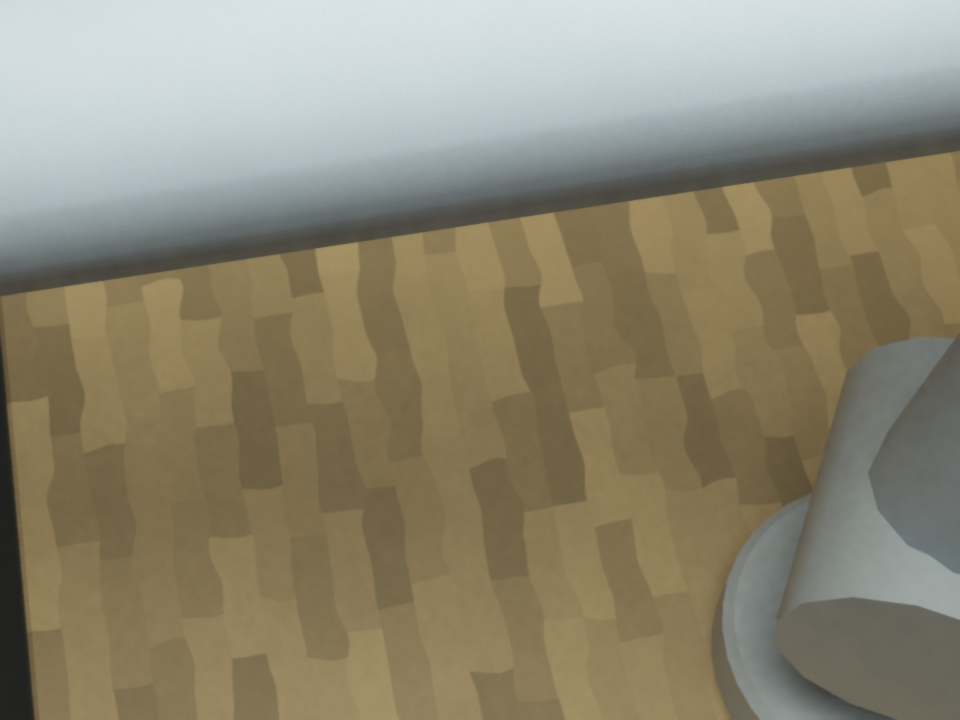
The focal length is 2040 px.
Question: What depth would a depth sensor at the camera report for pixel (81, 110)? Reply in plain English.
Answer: From the viewpoint of this photo, pixel (81, 110) is 428 millimeters away.

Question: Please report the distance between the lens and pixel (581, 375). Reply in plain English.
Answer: From the viewpoint of this photo, pixel (581, 375) is 890 millimeters away.

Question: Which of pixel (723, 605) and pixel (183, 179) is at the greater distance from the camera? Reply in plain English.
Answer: Comparing pixel (183, 179) and pixel (723, 605), the more distant object is pixel (723, 605).

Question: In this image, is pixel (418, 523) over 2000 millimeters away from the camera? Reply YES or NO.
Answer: NO.

